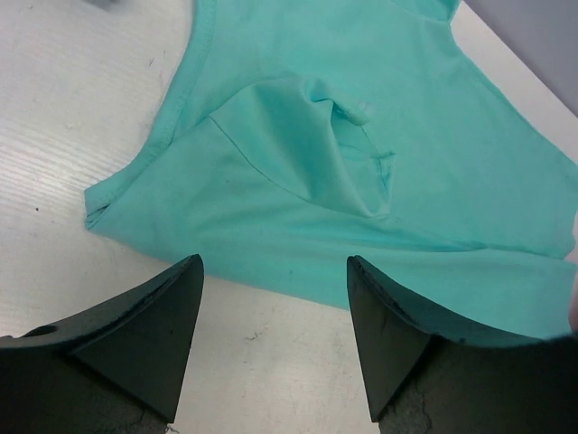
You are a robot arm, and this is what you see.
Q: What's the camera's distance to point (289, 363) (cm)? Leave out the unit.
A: 29.1
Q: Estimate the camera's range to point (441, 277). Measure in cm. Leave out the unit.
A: 38.3
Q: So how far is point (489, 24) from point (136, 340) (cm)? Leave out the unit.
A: 52.7
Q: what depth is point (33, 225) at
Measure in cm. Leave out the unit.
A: 20.7
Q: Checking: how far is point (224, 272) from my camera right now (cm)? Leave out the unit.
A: 26.2
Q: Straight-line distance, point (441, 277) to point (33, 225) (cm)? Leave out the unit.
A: 36.7
